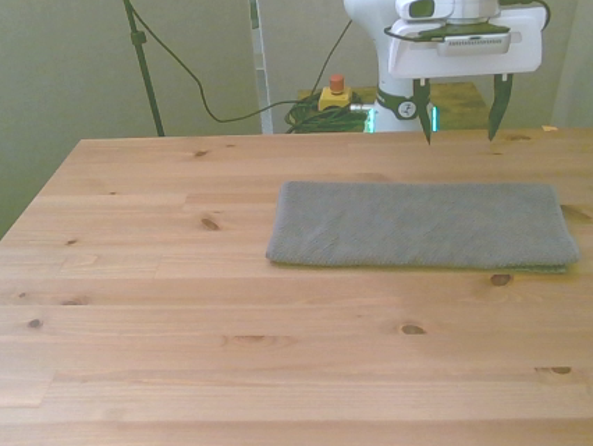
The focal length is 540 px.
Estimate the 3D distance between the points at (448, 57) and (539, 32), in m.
0.114
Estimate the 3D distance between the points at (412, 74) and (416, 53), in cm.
2.8
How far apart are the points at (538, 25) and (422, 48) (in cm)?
14.4
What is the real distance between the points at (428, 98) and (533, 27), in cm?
15.7
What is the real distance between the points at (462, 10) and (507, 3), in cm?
7.2
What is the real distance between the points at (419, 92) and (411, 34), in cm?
8.3
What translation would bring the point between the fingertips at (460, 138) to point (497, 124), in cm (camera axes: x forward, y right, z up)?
-2.4, 4.6, 1.8
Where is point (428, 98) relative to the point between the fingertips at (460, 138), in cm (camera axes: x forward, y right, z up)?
-3.6, -5.3, 5.2
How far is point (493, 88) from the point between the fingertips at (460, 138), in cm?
8.5
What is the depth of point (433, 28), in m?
0.675
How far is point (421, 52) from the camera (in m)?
0.700
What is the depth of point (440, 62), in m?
0.704
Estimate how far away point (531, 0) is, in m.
0.676
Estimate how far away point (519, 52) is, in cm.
69.3
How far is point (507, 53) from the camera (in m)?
0.695
